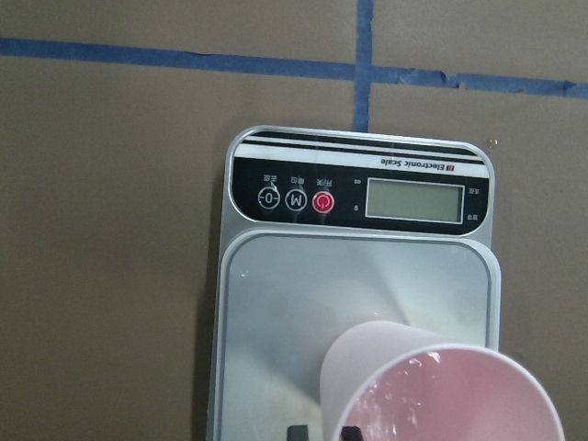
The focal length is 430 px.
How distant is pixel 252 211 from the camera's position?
8.97 inches

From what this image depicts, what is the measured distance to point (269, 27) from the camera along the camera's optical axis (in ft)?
0.81

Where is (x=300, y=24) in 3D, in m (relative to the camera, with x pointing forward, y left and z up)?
(0.250, -0.004, 0.116)

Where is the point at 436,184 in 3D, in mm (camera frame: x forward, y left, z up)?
(235, -78, 21)

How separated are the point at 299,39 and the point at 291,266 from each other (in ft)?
0.44

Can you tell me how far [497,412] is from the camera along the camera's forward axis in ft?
0.57

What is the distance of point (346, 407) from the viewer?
14.4cm

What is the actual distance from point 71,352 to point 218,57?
0.19 metres

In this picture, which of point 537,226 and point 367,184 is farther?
point 537,226

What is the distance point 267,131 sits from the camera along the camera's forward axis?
230 mm

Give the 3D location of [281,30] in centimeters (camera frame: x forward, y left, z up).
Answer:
(24.9, 0.7, 11.2)

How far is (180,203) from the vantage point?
0.24 meters

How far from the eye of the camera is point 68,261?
23.9 centimetres

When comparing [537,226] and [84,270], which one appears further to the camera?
[537,226]

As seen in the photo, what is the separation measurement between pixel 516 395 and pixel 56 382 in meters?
0.23

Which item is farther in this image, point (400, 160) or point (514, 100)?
point (514, 100)

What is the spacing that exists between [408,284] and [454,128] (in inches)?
4.03

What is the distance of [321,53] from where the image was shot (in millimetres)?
250

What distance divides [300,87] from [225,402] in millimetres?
177

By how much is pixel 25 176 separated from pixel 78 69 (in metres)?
0.07

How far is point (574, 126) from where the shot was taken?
0.26 metres
